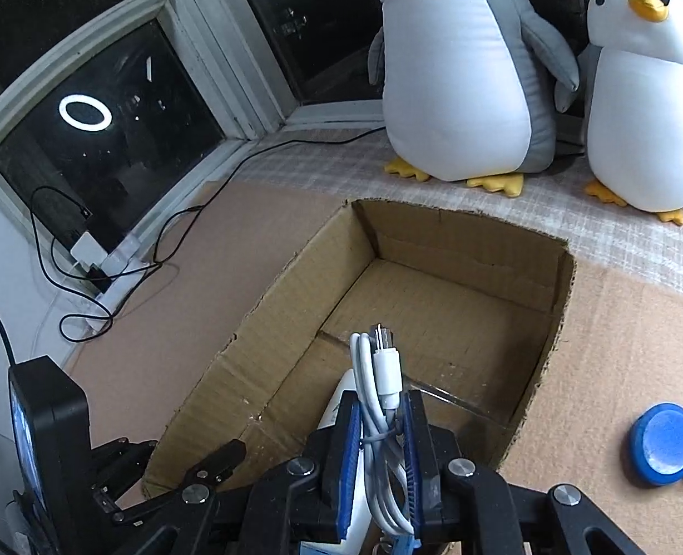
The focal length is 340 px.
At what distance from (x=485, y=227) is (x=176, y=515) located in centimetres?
20.6

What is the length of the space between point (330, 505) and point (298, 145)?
1.779 ft

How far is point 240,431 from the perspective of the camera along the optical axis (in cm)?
23.0

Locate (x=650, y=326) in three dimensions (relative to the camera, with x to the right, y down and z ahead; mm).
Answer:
(213, 28, 165)

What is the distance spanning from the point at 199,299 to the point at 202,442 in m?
0.192

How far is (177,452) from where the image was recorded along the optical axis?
0.190 meters

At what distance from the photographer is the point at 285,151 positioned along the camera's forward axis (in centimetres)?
53.7

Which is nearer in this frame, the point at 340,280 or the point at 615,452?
the point at 615,452

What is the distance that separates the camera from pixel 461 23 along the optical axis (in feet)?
0.678

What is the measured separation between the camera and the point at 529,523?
5.3cm

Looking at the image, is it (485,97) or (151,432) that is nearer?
(485,97)

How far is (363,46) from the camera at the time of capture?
42.6cm

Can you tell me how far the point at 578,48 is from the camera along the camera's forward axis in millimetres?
195

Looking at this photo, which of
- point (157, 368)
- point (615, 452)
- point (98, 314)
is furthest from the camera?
point (98, 314)

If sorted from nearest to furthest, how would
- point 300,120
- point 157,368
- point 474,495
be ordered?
point 474,495 → point 157,368 → point 300,120

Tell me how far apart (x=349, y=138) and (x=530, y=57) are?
30.0cm

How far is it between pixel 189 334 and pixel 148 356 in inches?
2.73

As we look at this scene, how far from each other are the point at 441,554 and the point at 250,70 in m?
0.673

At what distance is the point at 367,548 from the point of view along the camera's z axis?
0.492 ft

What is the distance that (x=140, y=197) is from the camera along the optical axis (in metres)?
0.543

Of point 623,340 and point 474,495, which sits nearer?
point 474,495

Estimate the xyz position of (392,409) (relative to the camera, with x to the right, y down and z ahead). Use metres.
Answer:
(0.017, 0.044, 0.108)

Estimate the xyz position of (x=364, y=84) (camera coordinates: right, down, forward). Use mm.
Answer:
(28, -309, 488)
